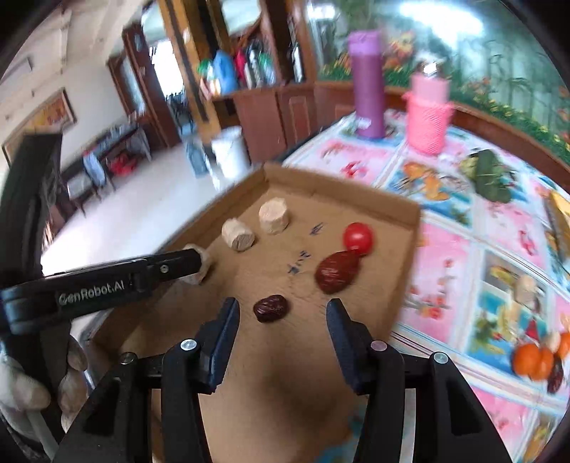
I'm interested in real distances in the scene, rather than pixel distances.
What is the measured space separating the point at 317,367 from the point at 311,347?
0.055 ft

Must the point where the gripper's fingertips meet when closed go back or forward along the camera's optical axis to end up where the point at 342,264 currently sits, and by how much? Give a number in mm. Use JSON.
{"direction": "forward", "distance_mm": 37}

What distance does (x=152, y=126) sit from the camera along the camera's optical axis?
2789mm

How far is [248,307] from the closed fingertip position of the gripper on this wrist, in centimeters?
6.1

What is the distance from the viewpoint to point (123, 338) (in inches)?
6.76

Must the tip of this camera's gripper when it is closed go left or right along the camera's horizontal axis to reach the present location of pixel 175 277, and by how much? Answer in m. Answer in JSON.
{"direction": "left", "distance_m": 0.072}

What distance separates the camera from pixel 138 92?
253.6 centimetres

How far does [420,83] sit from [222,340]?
16.15 inches

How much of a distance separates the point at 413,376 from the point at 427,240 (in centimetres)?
18.1

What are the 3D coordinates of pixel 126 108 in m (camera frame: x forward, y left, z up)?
(2.893, 3.124, 2.765)

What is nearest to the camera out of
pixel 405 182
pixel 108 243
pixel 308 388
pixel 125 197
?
pixel 308 388

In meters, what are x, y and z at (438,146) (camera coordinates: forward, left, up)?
(0.284, -0.278, 0.175)

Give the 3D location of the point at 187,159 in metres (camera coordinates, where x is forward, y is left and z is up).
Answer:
(2.502, 1.225, 1.118)

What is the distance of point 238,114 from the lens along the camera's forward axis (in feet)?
4.703

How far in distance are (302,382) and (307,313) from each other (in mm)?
56

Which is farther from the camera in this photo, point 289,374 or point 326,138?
point 326,138

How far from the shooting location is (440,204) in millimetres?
222

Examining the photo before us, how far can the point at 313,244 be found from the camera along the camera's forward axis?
8.40 inches

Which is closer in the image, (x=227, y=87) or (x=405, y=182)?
(x=405, y=182)

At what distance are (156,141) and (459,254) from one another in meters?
4.133

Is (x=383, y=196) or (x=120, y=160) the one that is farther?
(x=120, y=160)

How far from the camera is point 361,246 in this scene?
0.179m

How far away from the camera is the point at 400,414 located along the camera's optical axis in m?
0.039

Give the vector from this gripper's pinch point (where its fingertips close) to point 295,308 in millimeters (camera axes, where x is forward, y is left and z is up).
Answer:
(43, -10, -15)

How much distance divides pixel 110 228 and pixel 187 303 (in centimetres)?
247.9

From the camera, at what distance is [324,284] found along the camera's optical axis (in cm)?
16.6

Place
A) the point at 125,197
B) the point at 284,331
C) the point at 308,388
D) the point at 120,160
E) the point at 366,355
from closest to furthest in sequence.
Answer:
the point at 366,355
the point at 308,388
the point at 284,331
the point at 125,197
the point at 120,160
